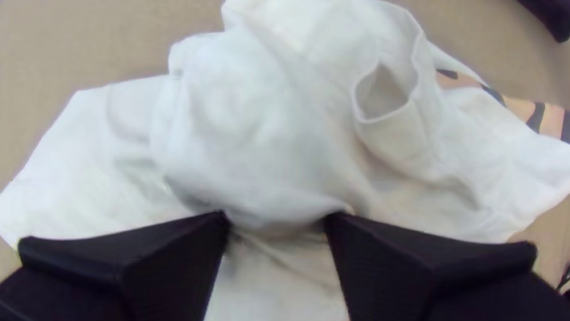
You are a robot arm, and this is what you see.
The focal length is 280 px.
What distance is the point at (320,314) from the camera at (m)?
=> The point at (320,314) sits about 0.164 m away.
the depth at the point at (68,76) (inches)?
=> 7.3 in from the camera.
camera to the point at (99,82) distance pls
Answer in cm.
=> Roughly 18.8 cm.
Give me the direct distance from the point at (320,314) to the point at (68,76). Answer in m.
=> About 0.282 m, straight-line.
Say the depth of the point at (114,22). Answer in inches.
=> Depth: 7.7 in.
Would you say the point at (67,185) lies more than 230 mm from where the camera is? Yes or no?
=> no
